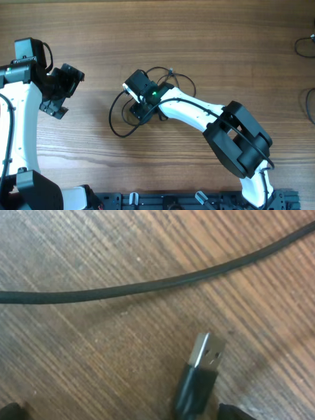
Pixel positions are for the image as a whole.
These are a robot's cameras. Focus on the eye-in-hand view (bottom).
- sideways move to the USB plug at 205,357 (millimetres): right 32
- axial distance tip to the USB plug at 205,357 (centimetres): 1.3
